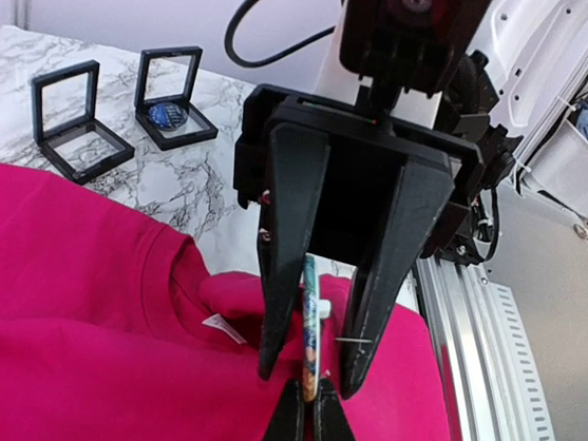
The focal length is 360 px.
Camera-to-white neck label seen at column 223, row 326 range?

22.3 centimeters

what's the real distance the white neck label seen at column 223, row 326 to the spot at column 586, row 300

56.1 centimeters

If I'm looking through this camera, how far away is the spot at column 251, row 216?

31.5 centimeters

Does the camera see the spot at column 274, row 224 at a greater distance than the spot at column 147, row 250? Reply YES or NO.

NO

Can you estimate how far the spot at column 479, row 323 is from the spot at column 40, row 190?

42.7 centimeters

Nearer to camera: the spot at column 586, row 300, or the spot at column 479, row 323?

the spot at column 479, row 323

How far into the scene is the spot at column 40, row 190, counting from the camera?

24.0 centimeters

